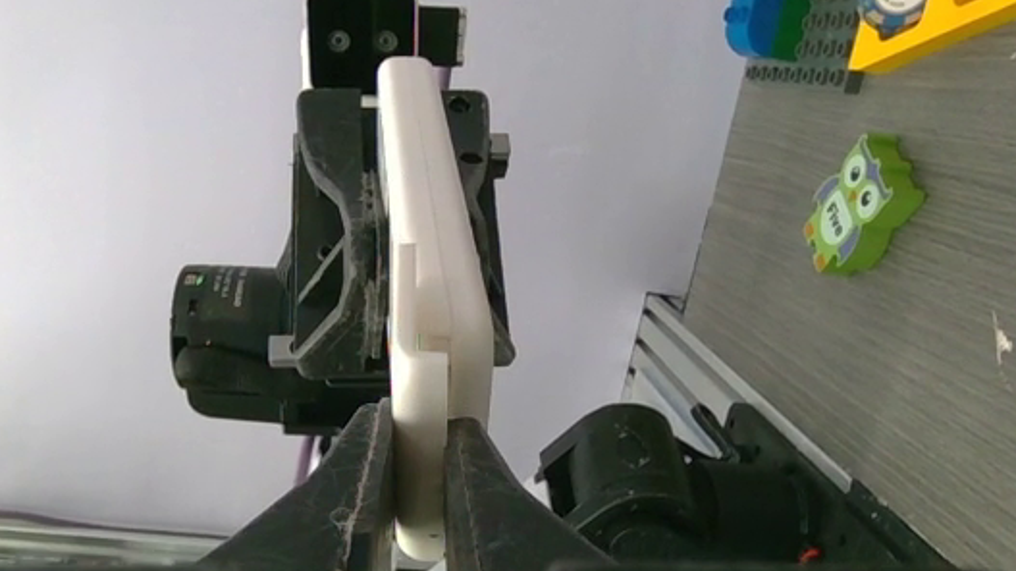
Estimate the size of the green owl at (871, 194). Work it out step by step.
Real size: about 7.1 cm
Edge pixels: (818, 267), (900, 155)
Size in the image = sqrt((900 - 818)^2 + (267 - 155)^2) = 139 px
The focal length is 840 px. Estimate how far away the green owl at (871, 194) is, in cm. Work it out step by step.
Distance = focal length * real size / size in the image = 840 * 7.1 / 139 = 42.9 cm
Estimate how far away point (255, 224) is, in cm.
71.0
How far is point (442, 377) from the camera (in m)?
0.134
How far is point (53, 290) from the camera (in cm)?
71.7
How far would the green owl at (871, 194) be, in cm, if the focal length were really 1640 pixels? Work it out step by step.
Distance = focal length * real size / size in the image = 1640 * 7.1 / 139 = 83.8 cm
